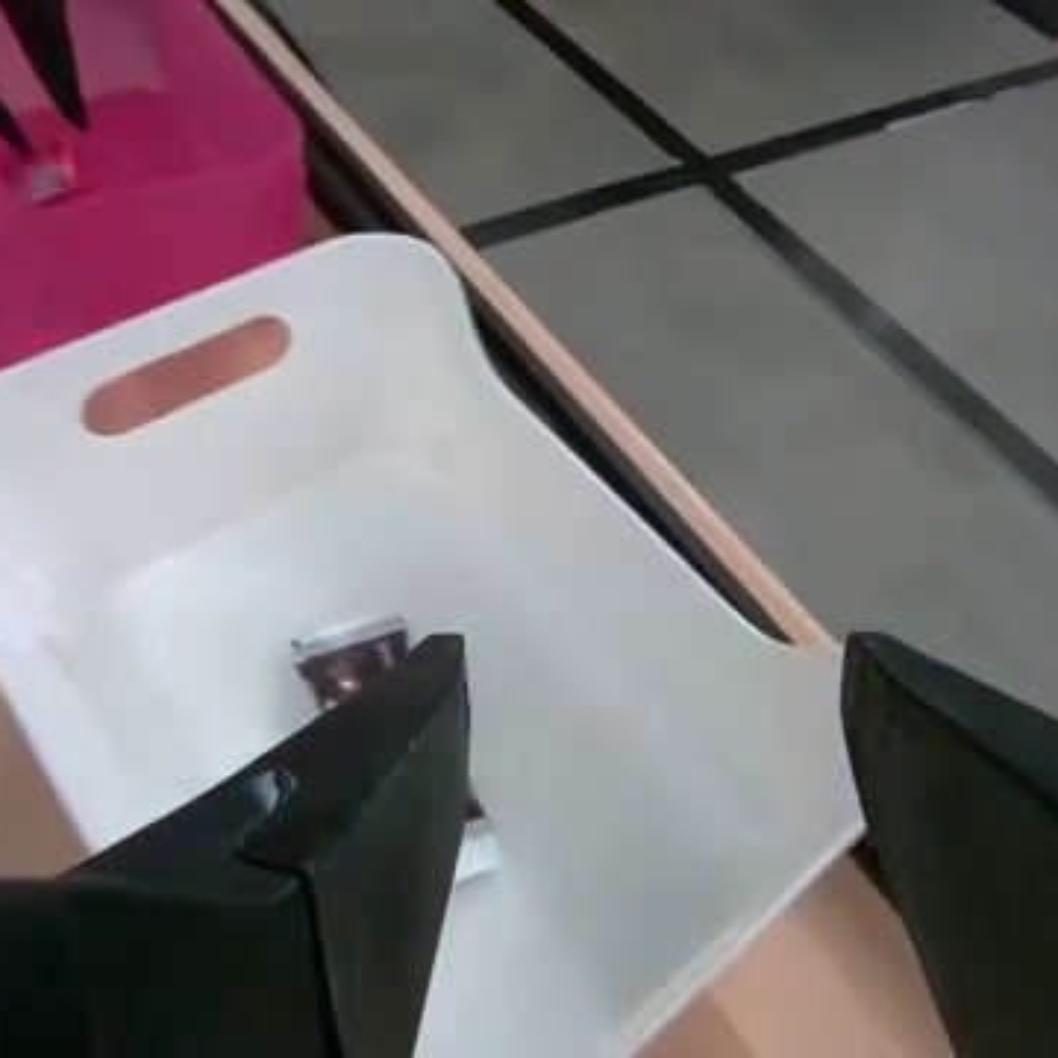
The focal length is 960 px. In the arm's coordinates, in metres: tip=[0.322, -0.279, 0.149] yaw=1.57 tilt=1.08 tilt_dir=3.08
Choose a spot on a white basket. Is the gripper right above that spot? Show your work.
White basket: at (357, 489)
Going straight down, the gripper lands at: (573, 1009)
Gap right in the picture: about -0.070 m
Gap up in the picture: about 0.145 m
Picture right, in the arm's axes = (cos(yaw), sin(yaw)) = (cos(1.57), sin(1.57)) = (0.001, 1.000)
Picture up, in the arm's axes = (-sin(yaw), cos(yaw)) = (-1.000, 0.001)
Move = gap right * picture right + gap up * picture up = -0.070 * (0.001, 1.000) + 0.145 * (-1.000, 0.001) = (-0.145, -0.070) m
Target = tip + move = (0.322, -0.279) + (-0.145, -0.070) = (0.177, -0.349) m
Distance to move = sqrt((-0.145)^2 + (-0.070)^2) = 0.161 m
Lined up (within 0.02 m)? 0.161 >= 0.02, so no
